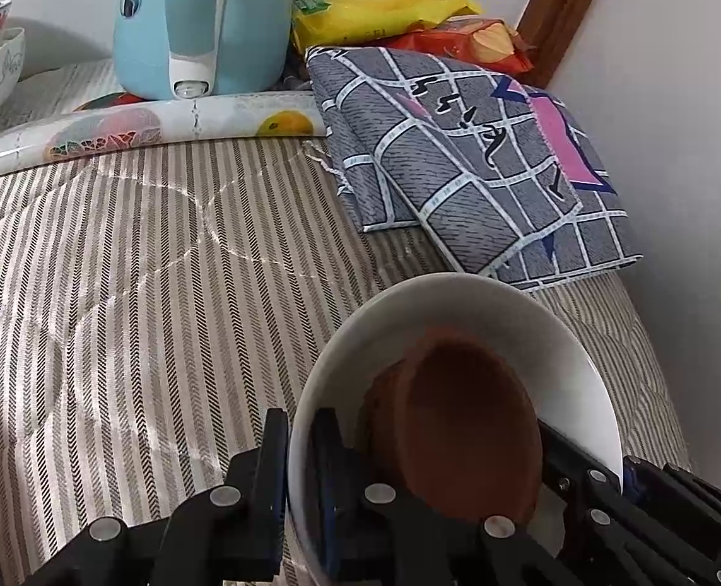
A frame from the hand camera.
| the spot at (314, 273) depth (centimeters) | 19.9 |
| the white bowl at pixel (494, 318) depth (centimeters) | 13.7 |
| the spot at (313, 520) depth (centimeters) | 8.0 |
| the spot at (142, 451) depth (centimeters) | 12.6 |
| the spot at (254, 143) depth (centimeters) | 24.5 |
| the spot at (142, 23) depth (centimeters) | 18.5 |
